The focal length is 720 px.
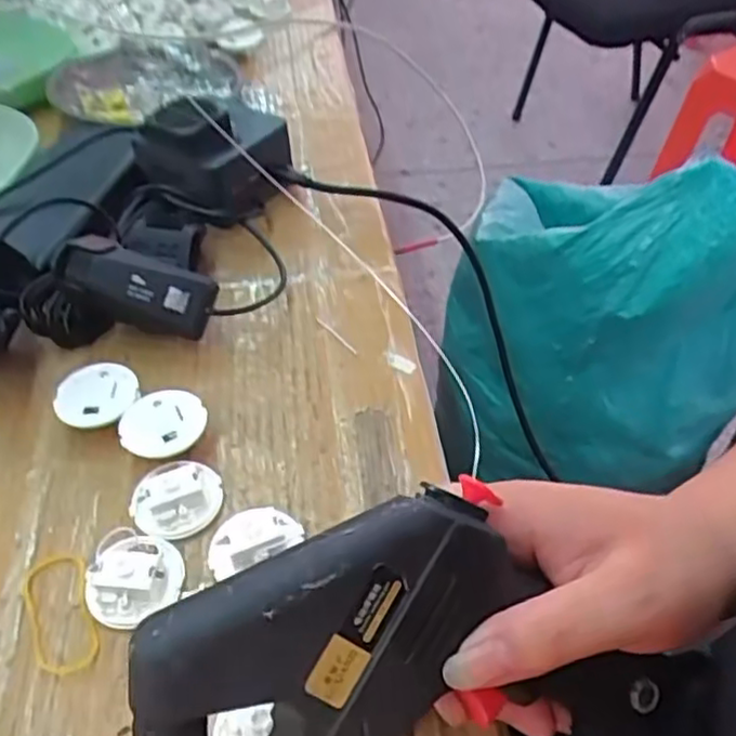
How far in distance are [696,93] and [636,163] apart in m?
0.584

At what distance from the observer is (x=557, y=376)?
720 mm

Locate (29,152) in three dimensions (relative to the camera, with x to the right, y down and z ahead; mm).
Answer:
(-235, -150, 503)

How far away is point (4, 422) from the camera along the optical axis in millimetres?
359

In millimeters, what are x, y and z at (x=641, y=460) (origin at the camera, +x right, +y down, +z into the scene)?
(287, 97, 761)

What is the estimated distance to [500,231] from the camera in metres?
0.793

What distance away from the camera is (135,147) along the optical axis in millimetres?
462

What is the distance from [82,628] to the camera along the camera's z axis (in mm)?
284

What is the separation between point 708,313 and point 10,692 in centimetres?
61.6

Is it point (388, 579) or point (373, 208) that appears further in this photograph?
point (373, 208)

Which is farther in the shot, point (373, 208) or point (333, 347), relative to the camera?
point (373, 208)

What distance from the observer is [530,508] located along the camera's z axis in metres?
0.237

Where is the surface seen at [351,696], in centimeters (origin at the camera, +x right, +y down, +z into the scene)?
(-0.5, 9.2, 20.4)

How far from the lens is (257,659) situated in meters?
0.193

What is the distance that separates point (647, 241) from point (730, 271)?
0.232ft

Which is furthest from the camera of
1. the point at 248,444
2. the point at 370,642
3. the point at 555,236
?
the point at 555,236

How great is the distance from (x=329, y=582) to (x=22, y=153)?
1.424 ft

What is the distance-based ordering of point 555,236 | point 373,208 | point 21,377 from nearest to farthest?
point 21,377
point 373,208
point 555,236

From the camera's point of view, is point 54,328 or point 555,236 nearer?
point 54,328

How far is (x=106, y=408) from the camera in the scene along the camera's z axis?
34.2 cm

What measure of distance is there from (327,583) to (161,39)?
0.553 meters

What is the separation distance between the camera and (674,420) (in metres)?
0.737
